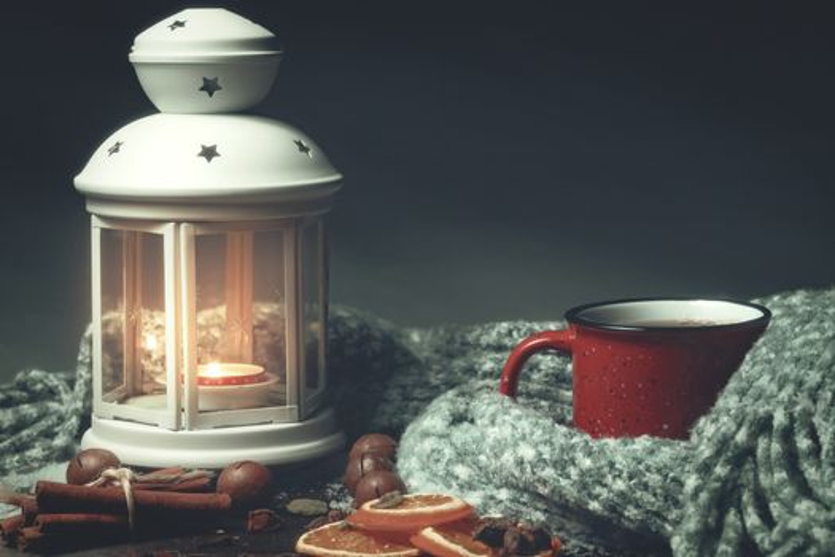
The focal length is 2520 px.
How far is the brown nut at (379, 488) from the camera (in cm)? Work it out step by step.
Endpoints: (353, 496), (403, 481)
Real span: about 2.2 cm
Span in pixels = sqrt((403 - 353)^2 + (496 - 481)^2) = 52 px
Depth = focal length * real span / span in pixels = 2520 * 2.2 / 52 = 106.6 cm
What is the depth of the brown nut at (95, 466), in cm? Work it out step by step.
Endpoints: (66, 481), (114, 454)
Real span: about 2.4 cm
Span in pixels = sqrt((114 - 66)^2 + (481 - 454)^2) = 55 px
Depth = focal length * real span / span in pixels = 2520 * 2.4 / 55 = 110.0 cm
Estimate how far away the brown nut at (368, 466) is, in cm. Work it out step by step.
Endpoints: (344, 482), (392, 458)
Real span: about 2.4 cm
Span in pixels = sqrt((392 - 344)^2 + (482 - 458)^2) = 54 px
Depth = focal length * real span / span in pixels = 2520 * 2.4 / 54 = 112.0 cm
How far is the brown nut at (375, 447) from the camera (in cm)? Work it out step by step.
Endpoints: (351, 446), (396, 446)
Real span: about 2.0 cm
Span in pixels = 396 - 351 = 45 px
Depth = focal length * real span / span in pixels = 2520 * 2.0 / 45 = 112.0 cm
